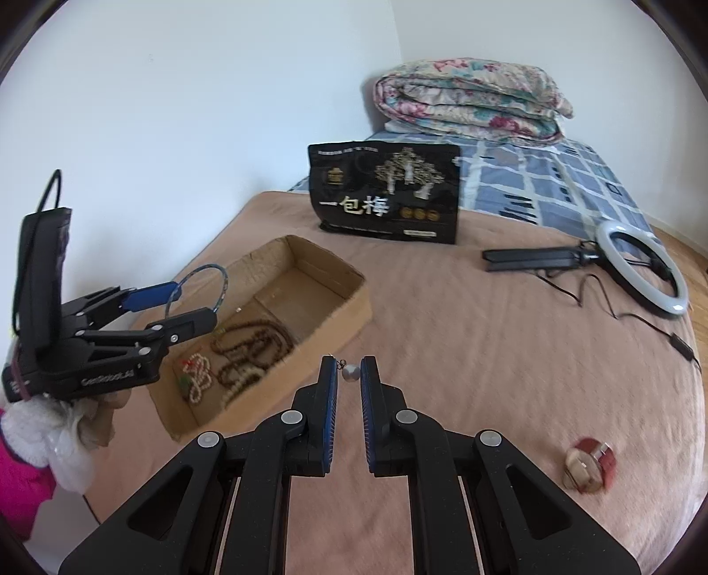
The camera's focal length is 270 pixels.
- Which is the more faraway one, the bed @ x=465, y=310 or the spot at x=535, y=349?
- The bed @ x=465, y=310.
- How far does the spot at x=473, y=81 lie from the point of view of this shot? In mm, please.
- 624 millimetres.
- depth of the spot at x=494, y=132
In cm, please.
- 74.6 centimetres.
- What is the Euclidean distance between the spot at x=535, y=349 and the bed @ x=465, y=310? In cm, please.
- 9.9 centimetres.
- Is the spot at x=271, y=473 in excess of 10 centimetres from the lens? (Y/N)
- N.
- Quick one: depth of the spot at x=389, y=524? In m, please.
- 0.164 metres.
